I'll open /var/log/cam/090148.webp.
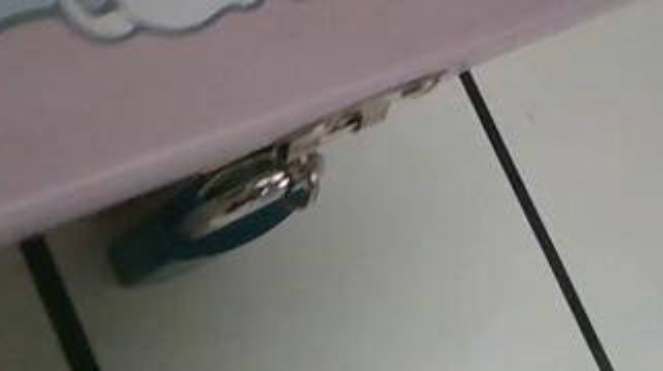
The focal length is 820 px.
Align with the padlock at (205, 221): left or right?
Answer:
left
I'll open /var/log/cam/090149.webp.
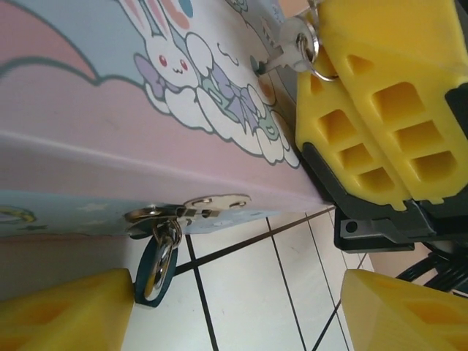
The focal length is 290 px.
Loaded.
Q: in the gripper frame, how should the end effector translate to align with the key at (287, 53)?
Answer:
right by 0.014 metres; up by 0.067 metres
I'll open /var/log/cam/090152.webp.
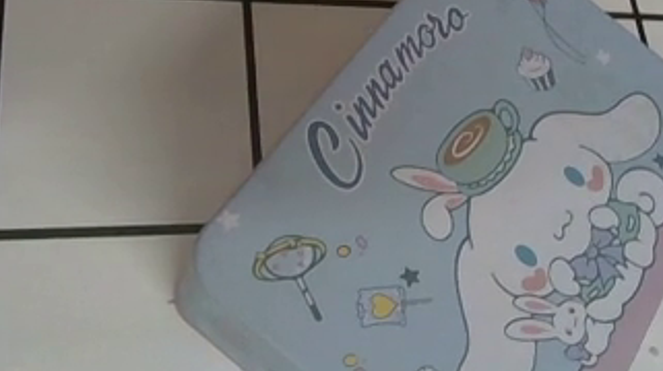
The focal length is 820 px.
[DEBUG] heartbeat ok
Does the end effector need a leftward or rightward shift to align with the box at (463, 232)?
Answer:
right
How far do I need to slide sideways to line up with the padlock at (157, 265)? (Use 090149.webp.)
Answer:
left by 0.023 metres
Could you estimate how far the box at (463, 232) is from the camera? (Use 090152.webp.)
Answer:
0.254 metres
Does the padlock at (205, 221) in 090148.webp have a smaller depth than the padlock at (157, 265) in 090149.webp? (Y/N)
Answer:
N
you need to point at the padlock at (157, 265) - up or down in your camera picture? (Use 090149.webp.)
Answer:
up
